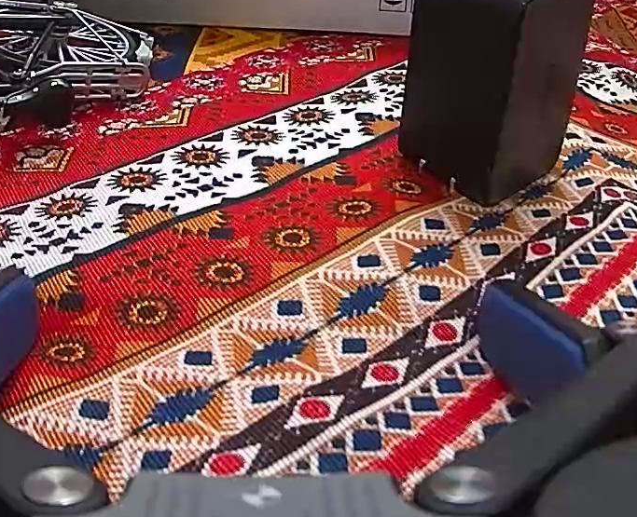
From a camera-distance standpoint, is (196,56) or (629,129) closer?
(629,129)

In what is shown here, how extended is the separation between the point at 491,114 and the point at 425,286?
0.052 meters

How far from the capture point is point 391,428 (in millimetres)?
134

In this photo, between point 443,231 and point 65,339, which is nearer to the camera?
point 65,339

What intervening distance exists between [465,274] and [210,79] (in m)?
0.131

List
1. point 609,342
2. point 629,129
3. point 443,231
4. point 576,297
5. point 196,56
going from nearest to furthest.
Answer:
point 609,342 → point 576,297 → point 443,231 → point 629,129 → point 196,56

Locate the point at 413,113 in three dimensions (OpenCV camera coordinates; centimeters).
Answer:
(2.9, -4.3, 20.4)

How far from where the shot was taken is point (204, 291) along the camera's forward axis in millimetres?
162

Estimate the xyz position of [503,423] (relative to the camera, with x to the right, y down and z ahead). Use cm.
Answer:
(3.7, 3.4, 13.4)

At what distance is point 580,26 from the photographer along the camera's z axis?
0.182 m

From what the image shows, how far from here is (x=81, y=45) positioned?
234 mm

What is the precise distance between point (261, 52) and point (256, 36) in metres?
0.020

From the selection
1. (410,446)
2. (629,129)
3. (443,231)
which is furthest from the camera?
(629,129)

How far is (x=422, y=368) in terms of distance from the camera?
14.8cm

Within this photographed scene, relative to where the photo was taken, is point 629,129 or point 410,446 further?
point 629,129

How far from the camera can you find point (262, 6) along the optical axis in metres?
0.284

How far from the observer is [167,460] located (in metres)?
0.123

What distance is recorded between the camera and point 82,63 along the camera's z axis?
0.224 metres

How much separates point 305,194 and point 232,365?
2.63 inches

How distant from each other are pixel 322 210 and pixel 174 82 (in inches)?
3.70

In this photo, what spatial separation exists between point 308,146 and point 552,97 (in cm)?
7.7

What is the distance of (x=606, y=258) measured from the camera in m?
0.179

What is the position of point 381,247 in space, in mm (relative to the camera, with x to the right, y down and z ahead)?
(16, -3, 179)
